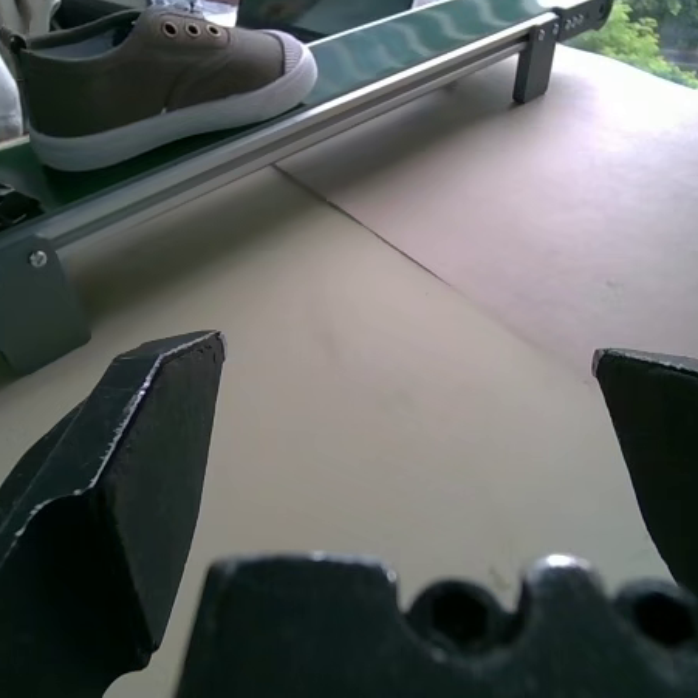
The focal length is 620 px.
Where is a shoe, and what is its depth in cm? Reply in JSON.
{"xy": [152, 81], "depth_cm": 27.9}
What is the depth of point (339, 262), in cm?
33.6
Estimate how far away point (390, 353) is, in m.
0.279
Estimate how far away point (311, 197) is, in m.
0.388
